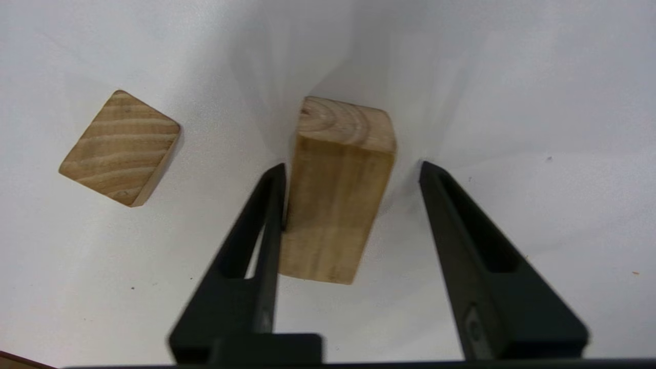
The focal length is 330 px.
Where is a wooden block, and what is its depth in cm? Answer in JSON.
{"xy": [345, 152], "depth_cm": 10.4}
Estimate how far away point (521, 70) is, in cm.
10.7
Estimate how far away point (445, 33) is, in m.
0.101
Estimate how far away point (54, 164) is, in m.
0.139
